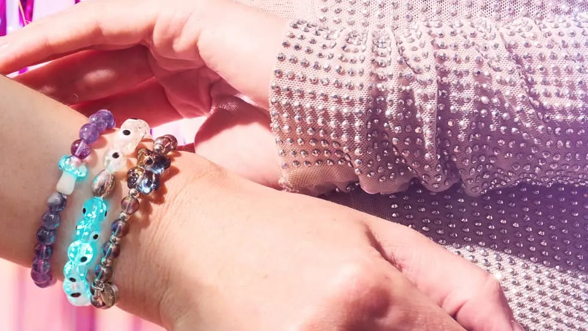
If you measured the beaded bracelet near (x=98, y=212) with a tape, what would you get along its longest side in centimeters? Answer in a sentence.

The physical length of the beaded bracelet near (x=98, y=212) comes to roughly 6.3 centimeters.

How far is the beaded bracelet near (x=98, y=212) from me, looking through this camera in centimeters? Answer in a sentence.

Measured from the camera, the beaded bracelet near (x=98, y=212) is 33.5 centimeters away.

